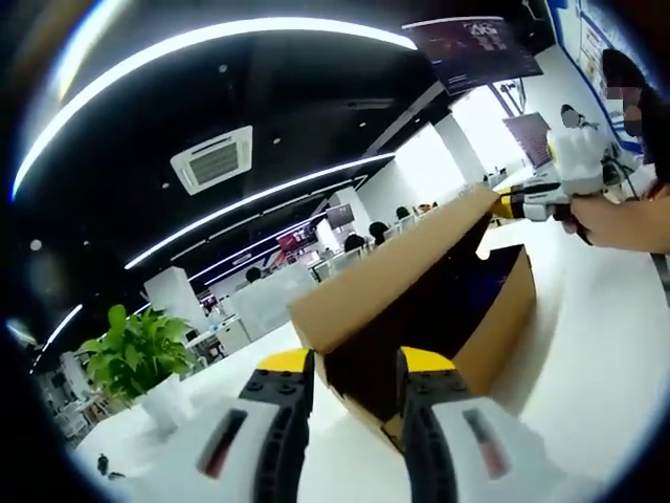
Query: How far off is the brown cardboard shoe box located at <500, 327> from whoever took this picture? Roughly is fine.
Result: approx. 18 cm
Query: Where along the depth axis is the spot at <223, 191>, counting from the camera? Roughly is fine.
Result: approx. 291 cm
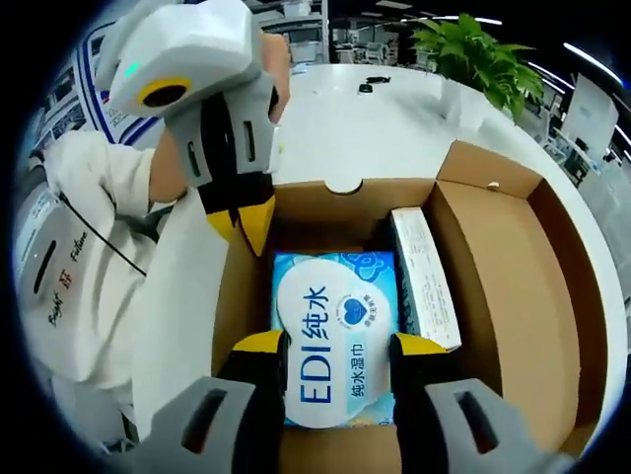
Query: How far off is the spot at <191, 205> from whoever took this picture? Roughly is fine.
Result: approx. 28 cm
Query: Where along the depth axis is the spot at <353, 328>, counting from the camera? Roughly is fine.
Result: approx. 11 cm
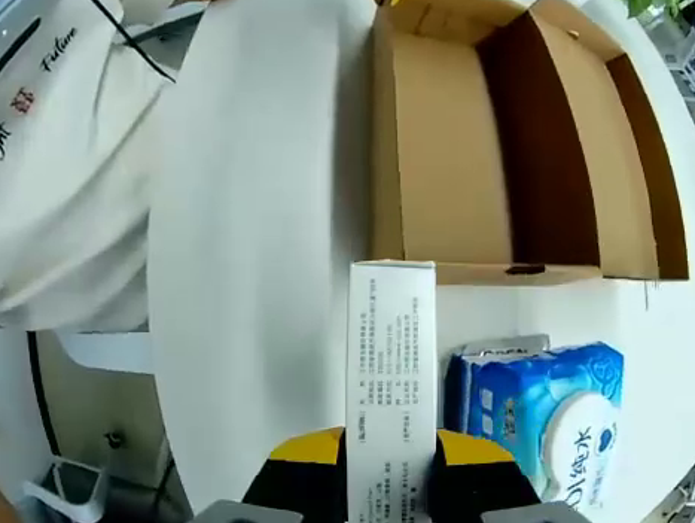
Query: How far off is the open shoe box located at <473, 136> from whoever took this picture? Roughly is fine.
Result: approx. 27 cm
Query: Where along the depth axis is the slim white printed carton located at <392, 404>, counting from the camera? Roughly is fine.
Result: approx. 8 cm
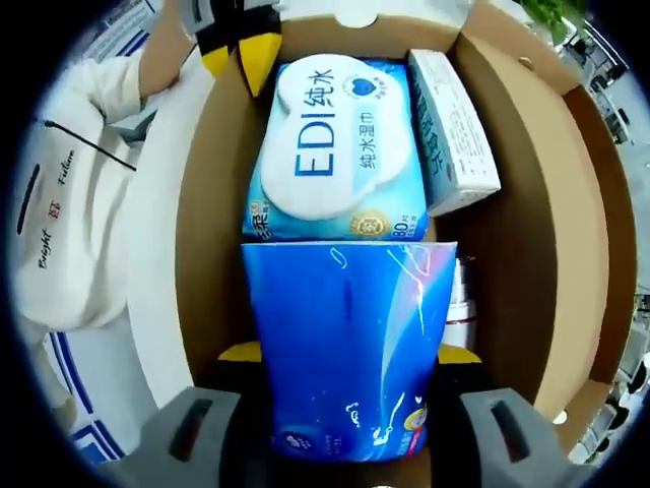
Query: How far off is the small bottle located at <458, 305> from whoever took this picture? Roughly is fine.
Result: approx. 12 cm
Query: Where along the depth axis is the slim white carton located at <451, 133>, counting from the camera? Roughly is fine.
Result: approx. 9 cm
